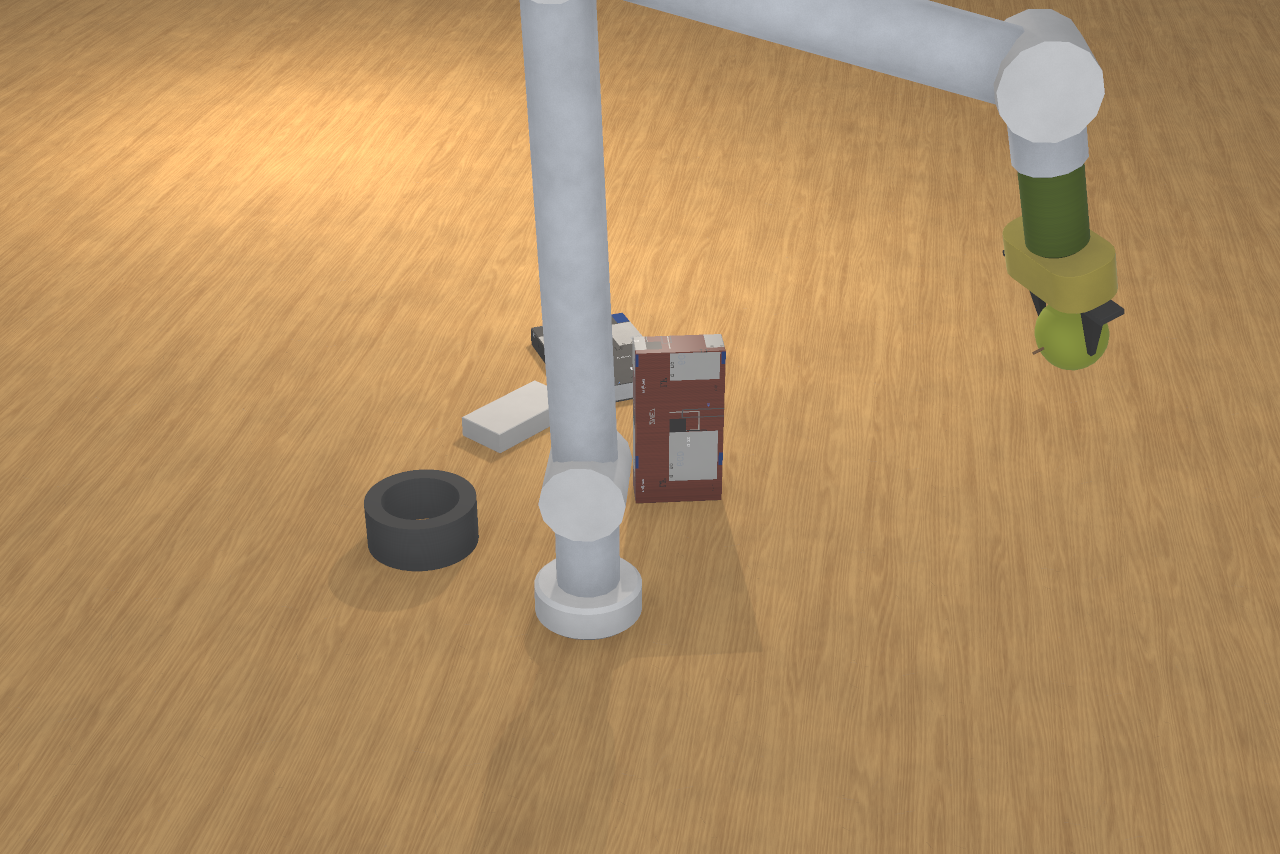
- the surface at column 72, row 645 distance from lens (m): 1.5
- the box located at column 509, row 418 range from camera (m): 1.8
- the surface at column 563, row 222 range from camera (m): 1.3
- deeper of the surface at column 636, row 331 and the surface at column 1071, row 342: surface at column 636, row 331
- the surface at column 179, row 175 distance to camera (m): 2.5
